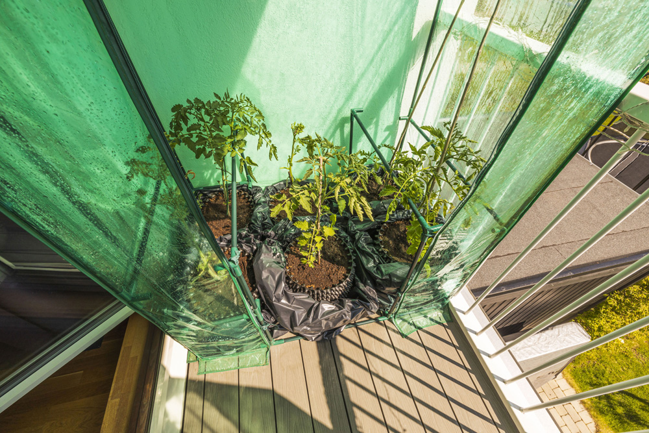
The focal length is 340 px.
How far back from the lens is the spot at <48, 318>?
105.4 centimeters

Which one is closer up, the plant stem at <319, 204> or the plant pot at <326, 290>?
the plant stem

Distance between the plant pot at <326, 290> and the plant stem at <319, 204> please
39.2 centimeters

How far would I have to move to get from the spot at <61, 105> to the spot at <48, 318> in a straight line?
79.0 centimeters

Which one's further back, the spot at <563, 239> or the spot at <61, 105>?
the spot at <563, 239>

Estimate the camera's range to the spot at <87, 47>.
58.6 centimeters

